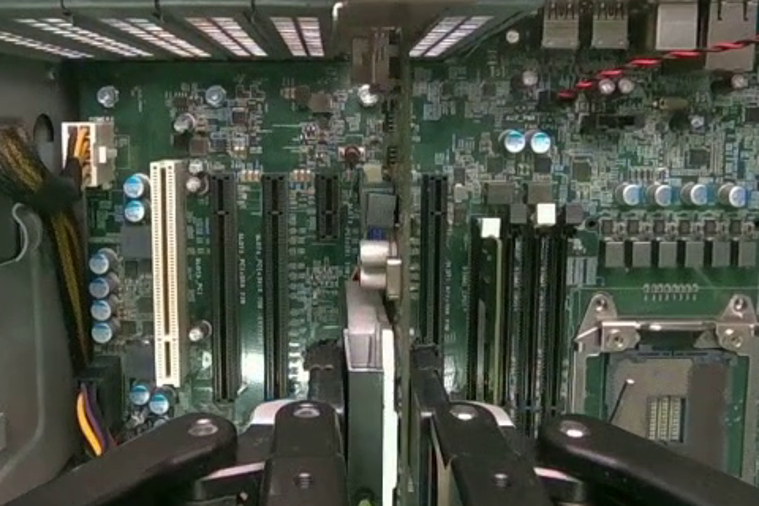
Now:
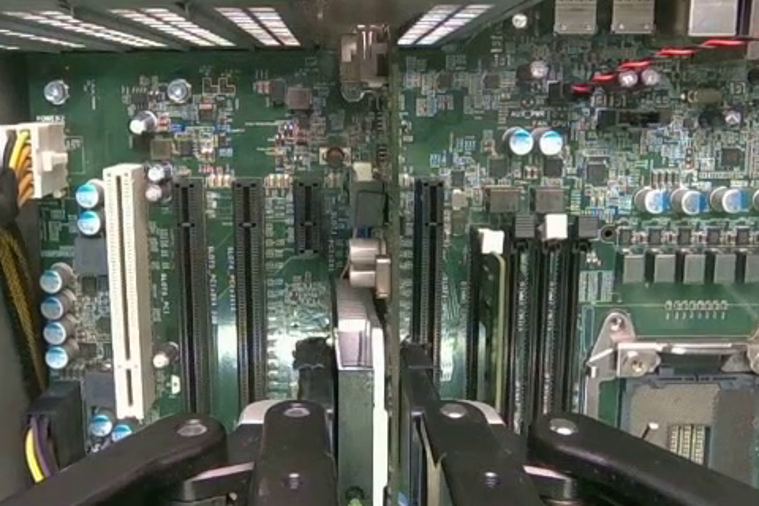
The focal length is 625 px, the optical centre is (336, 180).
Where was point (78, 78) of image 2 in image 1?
[127, 84]
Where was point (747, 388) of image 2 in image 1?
[716, 362]
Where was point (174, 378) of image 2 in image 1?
[205, 353]
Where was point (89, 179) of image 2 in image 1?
[134, 173]
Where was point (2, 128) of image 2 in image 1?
[65, 125]
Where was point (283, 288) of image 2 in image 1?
[305, 271]
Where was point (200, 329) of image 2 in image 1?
[230, 308]
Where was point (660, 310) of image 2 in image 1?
[638, 292]
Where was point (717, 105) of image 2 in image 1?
[684, 111]
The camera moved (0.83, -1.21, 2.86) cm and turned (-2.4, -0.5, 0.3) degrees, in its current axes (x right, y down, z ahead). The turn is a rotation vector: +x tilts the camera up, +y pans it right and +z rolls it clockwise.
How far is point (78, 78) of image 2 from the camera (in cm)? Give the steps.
Same point in image 1: (127, 84)
Lens distortion: small
Corrected for the turn = (127, 84) rotated by (2.4, 0.5, -0.3) degrees = (131, 58)
Shift in x = 131 - 78 = 53 px
Pixels from centre = 131 - 336 = -205 px
Depth = (focal length * move right - pixels from centre * move ahead) / shift = (625 * 0.83 - (-205) * 2.86) / 53 = (518.75 - (-586.3)) / 53 = 1105.05 / 53 = 20.8 cm
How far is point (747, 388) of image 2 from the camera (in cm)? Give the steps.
Same point in image 1: (716, 362)
Lens distortion: small
Corrected for the turn = (716, 362) rotated by (2.4, 0.5, -0.3) degrees = (720, 333)
Shift in y = 333 - 388 = -55 px
Pixels from centre = 333 - 180 = 153 px
Depth = (focal length * move down - pixels from centre * move ahead) / shift = (625 * (-1.21) - 153 * 2.86) / (-55) = (-756.25 - 437.58) / (-55) = -1193.83 / (-55) = 21.7 cm
